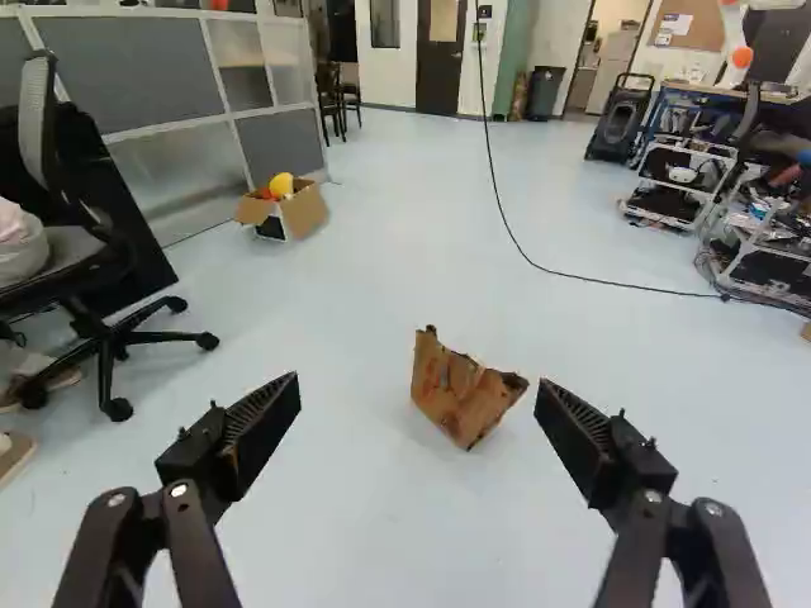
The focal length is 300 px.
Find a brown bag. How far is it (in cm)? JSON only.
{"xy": [465, 395], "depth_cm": 91.8}
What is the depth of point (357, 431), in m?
1.032
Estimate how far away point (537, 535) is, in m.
0.814
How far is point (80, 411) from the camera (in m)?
1.054
